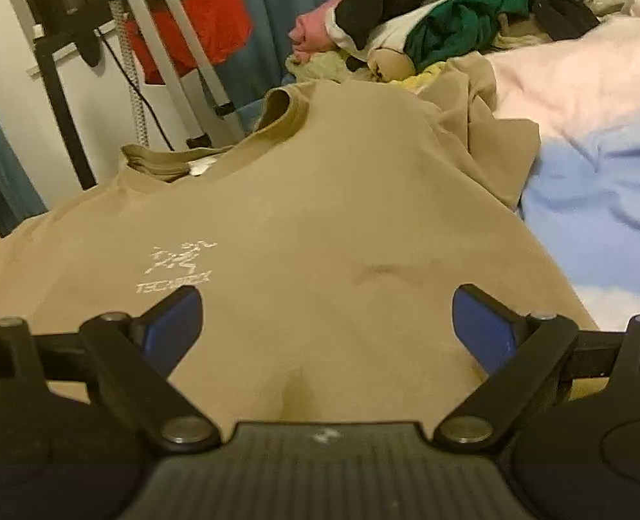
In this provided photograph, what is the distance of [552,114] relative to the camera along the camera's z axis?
0.319 m

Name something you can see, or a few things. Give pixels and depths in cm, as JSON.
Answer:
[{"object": "small white chest logo", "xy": [178, 264], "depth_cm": 31.1}]

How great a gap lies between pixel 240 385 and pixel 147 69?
0.919 meters

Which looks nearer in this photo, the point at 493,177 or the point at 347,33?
the point at 493,177

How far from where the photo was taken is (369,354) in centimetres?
20.5

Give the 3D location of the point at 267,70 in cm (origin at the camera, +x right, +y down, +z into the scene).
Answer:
(-15.5, -54.8, 131.4)

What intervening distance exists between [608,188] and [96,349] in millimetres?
274

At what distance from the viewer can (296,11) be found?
1.258 m

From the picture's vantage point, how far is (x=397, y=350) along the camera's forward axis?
20.1cm

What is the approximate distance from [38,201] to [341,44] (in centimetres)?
148.5

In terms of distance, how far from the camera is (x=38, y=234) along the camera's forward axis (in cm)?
42.3

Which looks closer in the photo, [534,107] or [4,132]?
[534,107]

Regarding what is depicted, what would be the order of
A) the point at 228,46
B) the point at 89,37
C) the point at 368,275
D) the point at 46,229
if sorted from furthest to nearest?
1. the point at 89,37
2. the point at 228,46
3. the point at 46,229
4. the point at 368,275

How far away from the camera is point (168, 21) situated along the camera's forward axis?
3.154 ft

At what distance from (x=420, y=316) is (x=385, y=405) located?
4.7 cm

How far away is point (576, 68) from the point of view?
0.342 meters

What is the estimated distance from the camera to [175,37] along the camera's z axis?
3.254 ft

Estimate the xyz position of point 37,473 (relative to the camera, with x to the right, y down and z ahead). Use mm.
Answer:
(-33, 27, 45)
